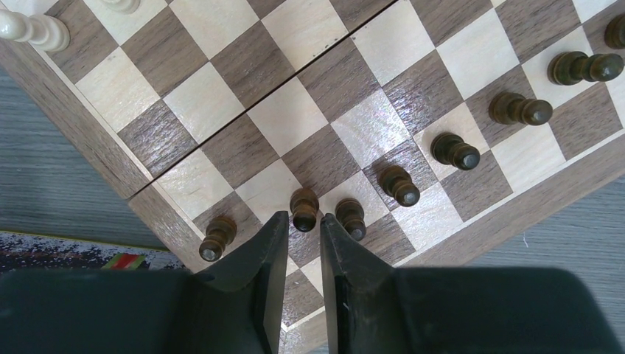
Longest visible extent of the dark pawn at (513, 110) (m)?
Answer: 0.027 meters.
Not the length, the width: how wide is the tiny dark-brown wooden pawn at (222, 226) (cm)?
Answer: 1.2 centimeters.
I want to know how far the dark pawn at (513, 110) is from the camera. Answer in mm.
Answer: 145 millimeters.
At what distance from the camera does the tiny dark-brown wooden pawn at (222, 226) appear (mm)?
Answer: 167 millimeters.
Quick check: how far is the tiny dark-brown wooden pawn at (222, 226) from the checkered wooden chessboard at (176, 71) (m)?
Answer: 0.080 meters.
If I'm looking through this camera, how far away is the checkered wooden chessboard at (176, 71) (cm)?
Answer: 15.2 centimeters.
